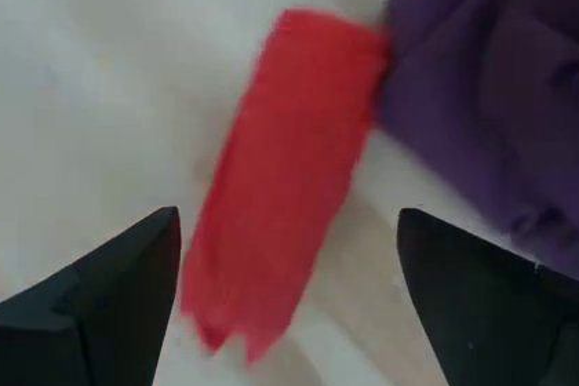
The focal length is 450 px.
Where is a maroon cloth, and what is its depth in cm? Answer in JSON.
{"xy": [557, 76], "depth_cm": 10.9}
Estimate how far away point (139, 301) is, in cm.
7.7
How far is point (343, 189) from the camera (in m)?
0.17
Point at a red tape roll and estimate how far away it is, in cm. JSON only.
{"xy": [280, 221], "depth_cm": 16.8}
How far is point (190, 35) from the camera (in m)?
0.18
